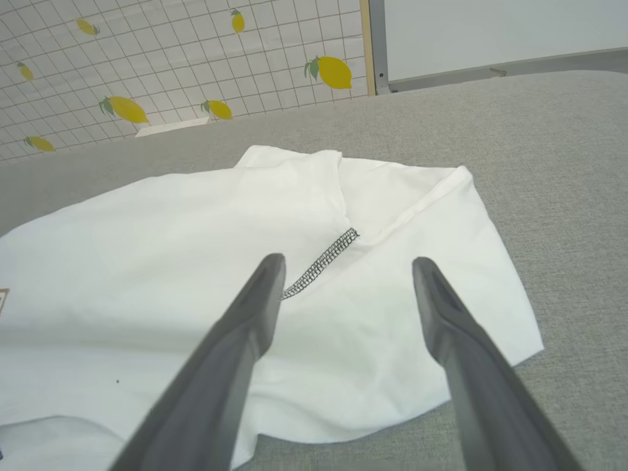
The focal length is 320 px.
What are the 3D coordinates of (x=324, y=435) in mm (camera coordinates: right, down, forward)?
(5, 102, 163)

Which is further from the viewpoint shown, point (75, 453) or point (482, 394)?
point (75, 453)

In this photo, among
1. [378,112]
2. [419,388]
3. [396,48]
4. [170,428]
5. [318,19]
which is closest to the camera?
[170,428]

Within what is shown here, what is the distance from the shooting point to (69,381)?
212 mm

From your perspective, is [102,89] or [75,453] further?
[102,89]

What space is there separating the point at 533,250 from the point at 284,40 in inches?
31.38

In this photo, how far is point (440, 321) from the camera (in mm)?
79

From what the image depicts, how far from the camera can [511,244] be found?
0.703 feet

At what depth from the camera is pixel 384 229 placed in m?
0.220

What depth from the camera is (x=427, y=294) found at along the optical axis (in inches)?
3.43

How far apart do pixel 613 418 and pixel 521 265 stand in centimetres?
9.4

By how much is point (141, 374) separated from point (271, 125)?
0.289 m

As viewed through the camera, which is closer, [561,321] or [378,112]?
[561,321]

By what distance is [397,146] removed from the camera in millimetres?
305

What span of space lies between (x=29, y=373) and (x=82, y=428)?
6.7 cm

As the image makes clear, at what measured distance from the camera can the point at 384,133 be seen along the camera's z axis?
0.325 meters

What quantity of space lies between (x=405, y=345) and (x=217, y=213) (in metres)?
0.140

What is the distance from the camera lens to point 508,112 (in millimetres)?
317

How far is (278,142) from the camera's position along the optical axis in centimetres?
35.0

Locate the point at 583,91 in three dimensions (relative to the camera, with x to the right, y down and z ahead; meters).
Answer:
(0.300, -0.161, 0.329)

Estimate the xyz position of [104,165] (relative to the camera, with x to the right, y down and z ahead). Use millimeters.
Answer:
(-248, -83, 394)

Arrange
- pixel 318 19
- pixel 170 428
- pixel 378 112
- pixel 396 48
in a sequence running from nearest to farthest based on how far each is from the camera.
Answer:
pixel 170 428 → pixel 378 112 → pixel 318 19 → pixel 396 48
